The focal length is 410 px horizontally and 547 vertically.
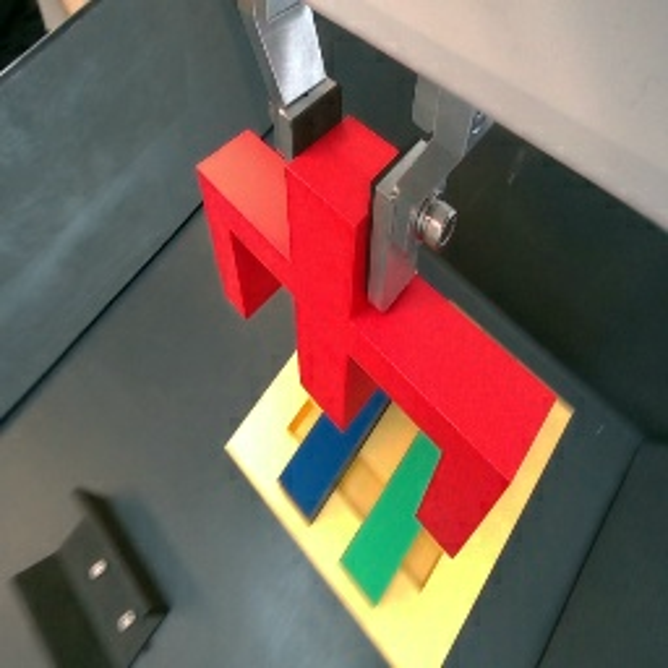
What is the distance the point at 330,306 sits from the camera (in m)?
0.15

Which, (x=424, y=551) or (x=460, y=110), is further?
(x=424, y=551)

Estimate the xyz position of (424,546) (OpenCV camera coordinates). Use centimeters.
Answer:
(8.5, 13.9, 35.3)

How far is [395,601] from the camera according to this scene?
0.33m

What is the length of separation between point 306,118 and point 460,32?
68 mm

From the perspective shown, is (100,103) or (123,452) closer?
(123,452)

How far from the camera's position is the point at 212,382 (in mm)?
466

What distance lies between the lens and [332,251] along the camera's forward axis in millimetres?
134

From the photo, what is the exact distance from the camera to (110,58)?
1.583ft

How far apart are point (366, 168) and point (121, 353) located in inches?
17.51

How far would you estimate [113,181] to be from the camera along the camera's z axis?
0.49 m

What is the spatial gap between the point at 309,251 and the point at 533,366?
1.255 ft

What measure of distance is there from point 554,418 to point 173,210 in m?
0.47

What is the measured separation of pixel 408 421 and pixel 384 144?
27.3 centimetres

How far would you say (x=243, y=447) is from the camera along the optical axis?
383mm

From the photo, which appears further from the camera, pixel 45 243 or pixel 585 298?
pixel 45 243

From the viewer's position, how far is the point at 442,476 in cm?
14.8

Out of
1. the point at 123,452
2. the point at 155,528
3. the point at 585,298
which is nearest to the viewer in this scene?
the point at 585,298

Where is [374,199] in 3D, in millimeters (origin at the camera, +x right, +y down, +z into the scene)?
(14, -29, 118)

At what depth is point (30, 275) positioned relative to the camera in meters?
0.46

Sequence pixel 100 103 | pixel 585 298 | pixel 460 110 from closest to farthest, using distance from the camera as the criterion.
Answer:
pixel 460 110
pixel 585 298
pixel 100 103

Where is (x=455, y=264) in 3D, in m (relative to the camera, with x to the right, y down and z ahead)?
(0.155, -0.062, 0.491)

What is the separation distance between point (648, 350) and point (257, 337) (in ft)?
1.27
